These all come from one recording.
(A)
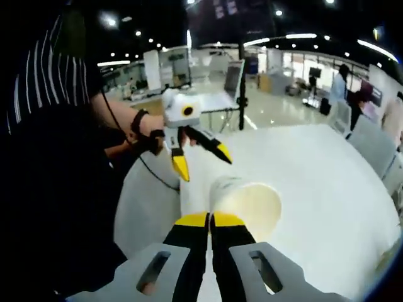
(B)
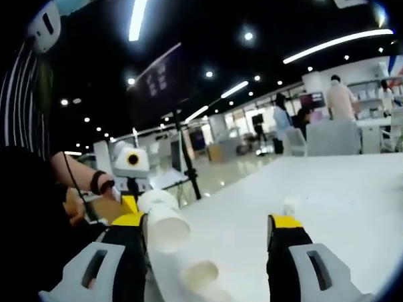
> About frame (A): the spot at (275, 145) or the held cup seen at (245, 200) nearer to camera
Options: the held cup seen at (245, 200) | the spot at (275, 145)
the held cup seen at (245, 200)
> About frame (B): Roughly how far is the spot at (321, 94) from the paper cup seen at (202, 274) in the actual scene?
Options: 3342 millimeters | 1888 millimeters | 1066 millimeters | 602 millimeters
3342 millimeters
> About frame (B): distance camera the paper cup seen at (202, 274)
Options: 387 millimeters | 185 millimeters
185 millimeters
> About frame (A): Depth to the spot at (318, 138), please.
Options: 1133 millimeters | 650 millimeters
650 millimeters
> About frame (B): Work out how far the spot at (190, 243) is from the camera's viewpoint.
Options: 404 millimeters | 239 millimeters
404 millimeters
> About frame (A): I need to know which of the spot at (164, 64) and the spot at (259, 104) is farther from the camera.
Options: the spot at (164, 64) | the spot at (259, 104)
the spot at (164, 64)
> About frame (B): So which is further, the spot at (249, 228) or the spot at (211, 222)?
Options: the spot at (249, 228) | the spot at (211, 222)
the spot at (211, 222)
